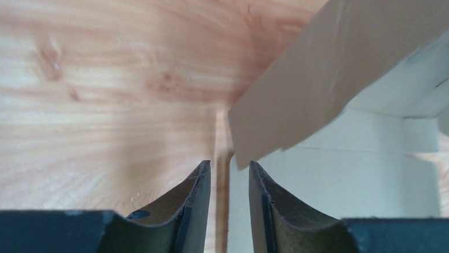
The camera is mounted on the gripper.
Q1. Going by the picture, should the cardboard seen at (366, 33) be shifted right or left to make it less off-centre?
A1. Left.

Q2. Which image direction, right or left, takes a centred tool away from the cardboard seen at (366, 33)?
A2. Left.

